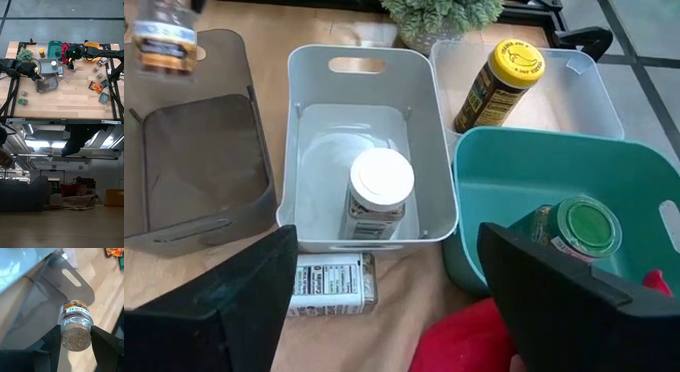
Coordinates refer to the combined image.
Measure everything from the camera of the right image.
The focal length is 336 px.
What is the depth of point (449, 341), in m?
0.263
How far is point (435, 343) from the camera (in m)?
0.264
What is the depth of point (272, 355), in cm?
8.9
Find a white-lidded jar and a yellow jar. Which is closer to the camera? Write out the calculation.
White-lidded jar: at (378, 191), depth ~ 22.8 cm
Yellow jar: at (497, 84), depth ~ 31.0 cm
Depths: 22.8 < 31.0
Closer: white-lidded jar
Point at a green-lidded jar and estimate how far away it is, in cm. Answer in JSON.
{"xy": [587, 224], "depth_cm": 22.9}
